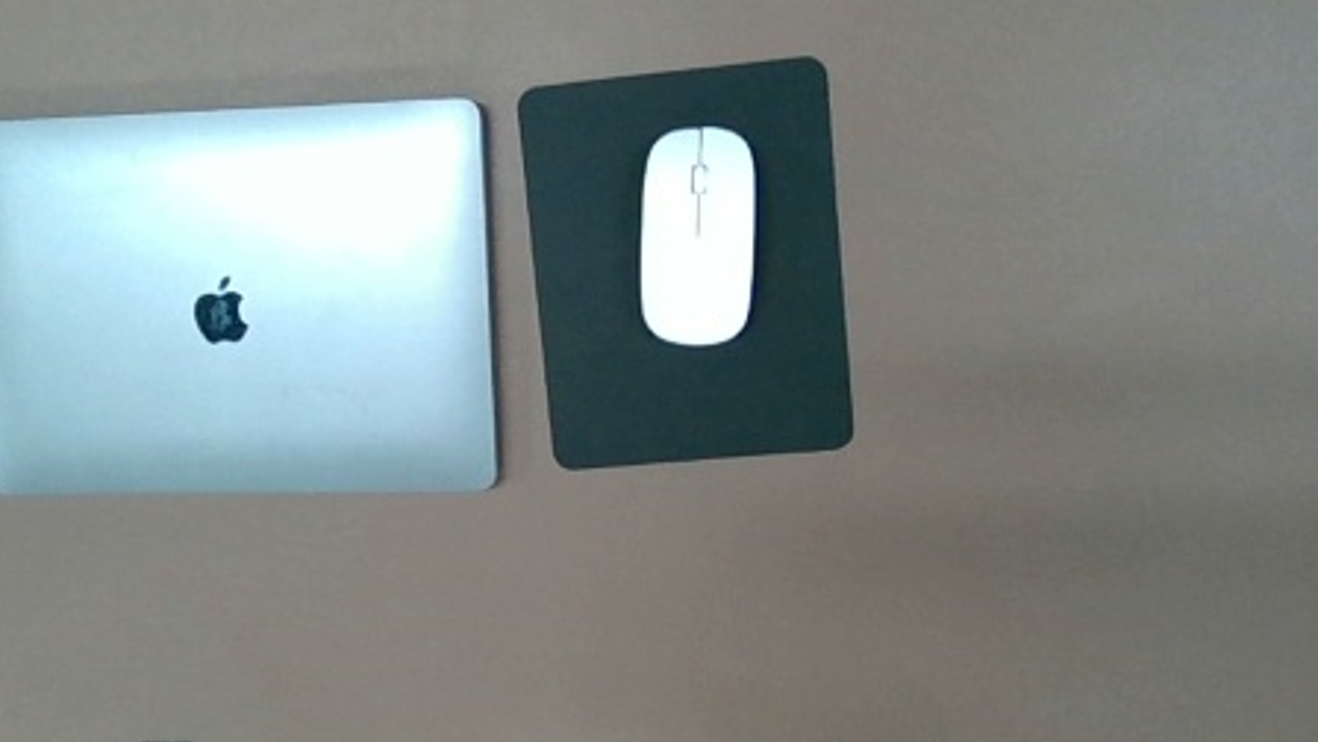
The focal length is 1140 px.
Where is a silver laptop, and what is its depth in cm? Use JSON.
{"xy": [219, 301], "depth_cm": 62.8}
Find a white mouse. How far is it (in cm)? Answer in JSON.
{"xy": [701, 178], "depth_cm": 58.8}
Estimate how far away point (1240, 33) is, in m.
0.58
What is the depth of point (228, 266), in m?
0.62
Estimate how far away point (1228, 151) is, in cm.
58.5
